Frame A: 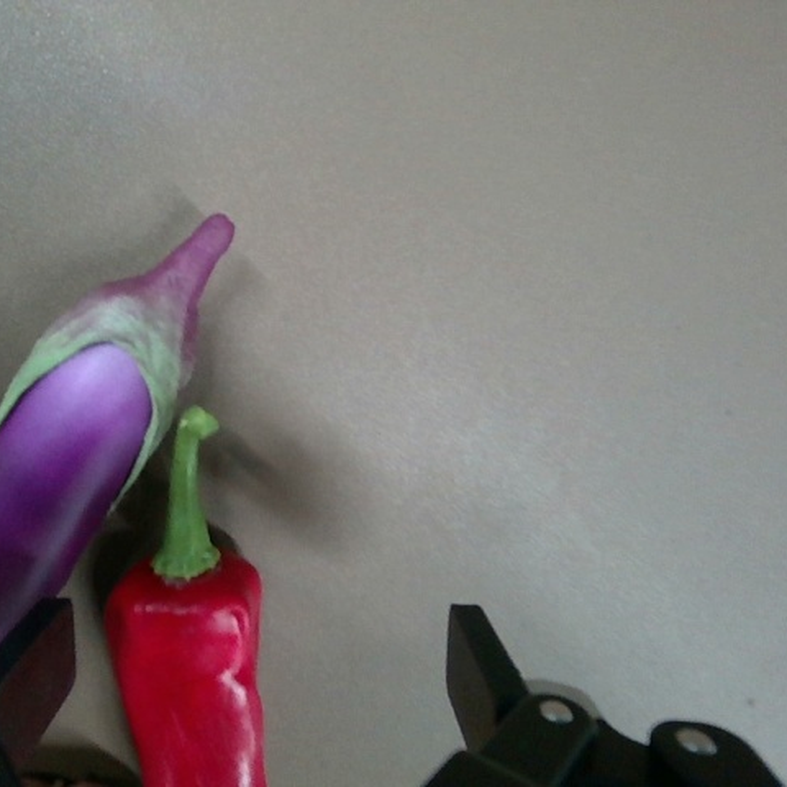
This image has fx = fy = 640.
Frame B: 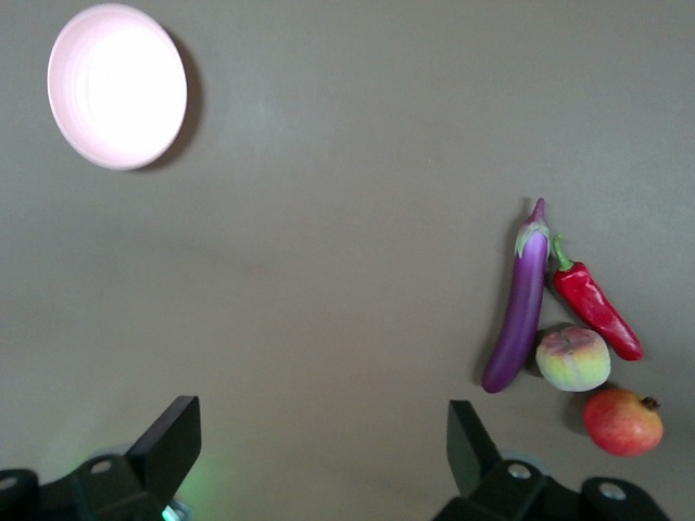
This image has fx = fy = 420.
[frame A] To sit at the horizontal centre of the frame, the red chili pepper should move right.
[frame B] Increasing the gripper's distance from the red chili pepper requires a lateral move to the left.
